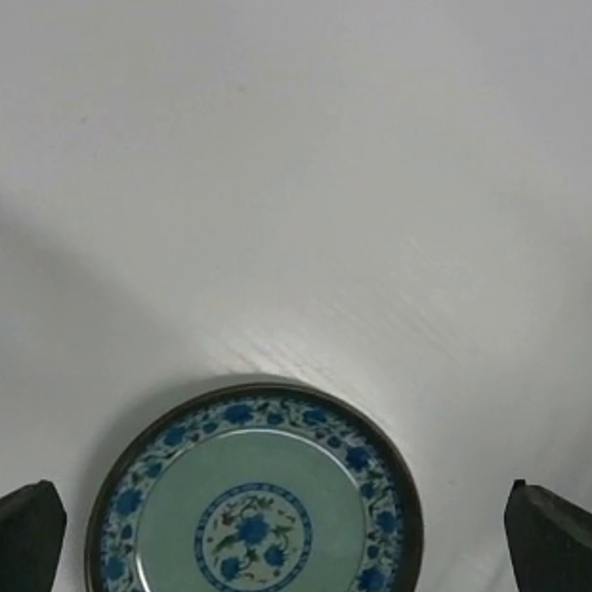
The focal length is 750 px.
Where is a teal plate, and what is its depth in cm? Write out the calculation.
Pixel: (254, 533)
Endpoints: (86, 549), (421, 549)
Size in pixels = 421 − 86 = 335 px
Actual size ≈ 15.0 cm
Distance from the camera = focal length × actual size ÷ size in pixels = 750 × 15.0 ÷ 335 = 33.6 cm
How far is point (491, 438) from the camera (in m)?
0.367
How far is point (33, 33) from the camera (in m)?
0.289
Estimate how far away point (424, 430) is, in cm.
35.7
